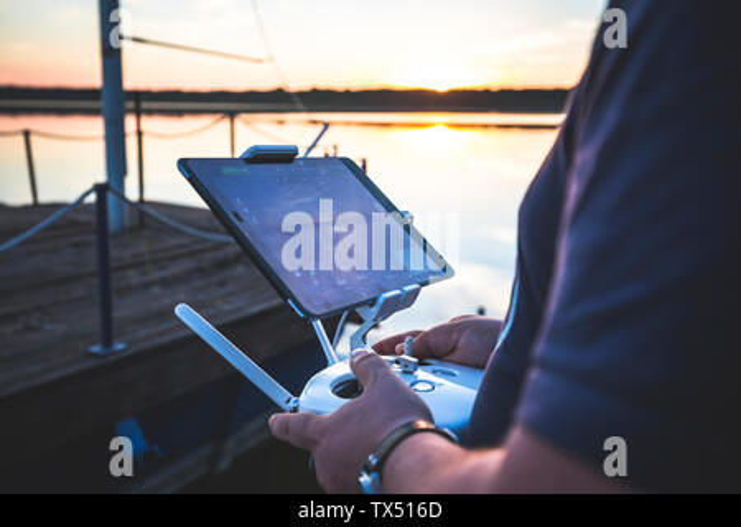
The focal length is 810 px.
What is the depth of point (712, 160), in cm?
37.8
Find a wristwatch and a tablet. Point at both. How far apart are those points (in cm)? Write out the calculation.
Wristwatch: pixel (387, 448), depth ≈ 50.8 cm
Tablet: pixel (316, 231), depth ≈ 68.7 cm
Gap across the image ≈ 15.4 cm
Depth gap = 68.7 − 50.8 = 17.9 cm
Straight-line distance = √(gap across the image² + depth gap²) = √(15.4² + 17.9²) = 23.6 cm
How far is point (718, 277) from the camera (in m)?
0.376
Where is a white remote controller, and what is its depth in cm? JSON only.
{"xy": [343, 382], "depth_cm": 62.6}
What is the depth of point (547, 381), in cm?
40.1
